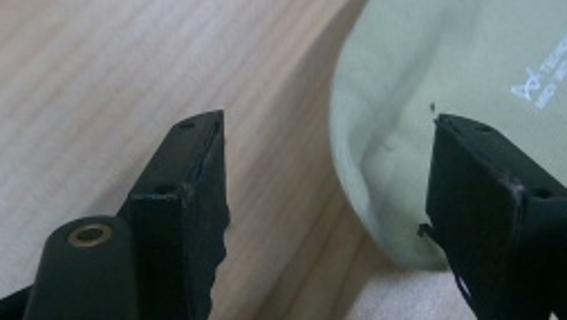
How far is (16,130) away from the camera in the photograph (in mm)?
118

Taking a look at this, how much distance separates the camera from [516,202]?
0.232 ft

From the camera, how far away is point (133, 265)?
6.4 cm

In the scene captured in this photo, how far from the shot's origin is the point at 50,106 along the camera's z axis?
0.121m

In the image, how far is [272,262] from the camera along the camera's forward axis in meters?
0.118

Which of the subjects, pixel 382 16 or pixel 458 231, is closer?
pixel 458 231

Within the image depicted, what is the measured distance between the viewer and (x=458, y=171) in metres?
0.088

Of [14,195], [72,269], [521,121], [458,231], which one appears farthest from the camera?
[521,121]

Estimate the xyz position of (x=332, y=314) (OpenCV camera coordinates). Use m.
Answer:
(0.012, 0.036, 0.116)

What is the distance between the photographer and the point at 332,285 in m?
0.118

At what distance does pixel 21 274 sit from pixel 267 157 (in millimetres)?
62

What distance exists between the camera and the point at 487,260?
78 millimetres

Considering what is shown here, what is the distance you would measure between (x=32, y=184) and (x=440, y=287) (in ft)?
0.334

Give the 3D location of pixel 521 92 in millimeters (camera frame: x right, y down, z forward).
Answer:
(69, -19, 139)

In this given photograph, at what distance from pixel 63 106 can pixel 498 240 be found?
0.103 m

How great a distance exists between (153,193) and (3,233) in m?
0.059

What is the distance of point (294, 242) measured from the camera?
0.394 ft

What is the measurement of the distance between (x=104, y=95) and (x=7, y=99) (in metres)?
0.023

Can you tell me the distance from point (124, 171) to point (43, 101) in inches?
1.08

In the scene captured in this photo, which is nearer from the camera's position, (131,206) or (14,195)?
(131,206)

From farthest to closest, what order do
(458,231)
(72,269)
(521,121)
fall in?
(521,121) > (458,231) > (72,269)

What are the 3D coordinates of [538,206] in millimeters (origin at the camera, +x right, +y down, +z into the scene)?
(37, 7, 70)
